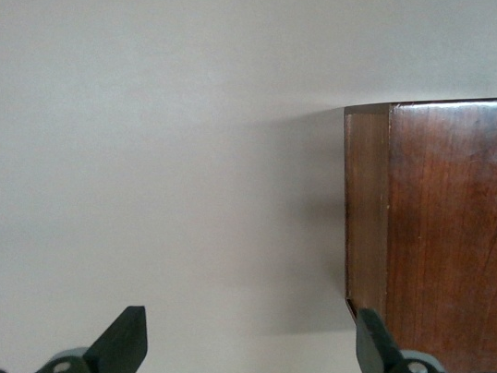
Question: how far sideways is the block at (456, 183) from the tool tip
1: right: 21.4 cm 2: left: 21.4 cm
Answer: 1

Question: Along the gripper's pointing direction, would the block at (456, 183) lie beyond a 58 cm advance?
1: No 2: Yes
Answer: 1

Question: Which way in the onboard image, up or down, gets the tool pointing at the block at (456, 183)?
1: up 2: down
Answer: 1

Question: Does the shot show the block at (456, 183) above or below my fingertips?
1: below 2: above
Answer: 2

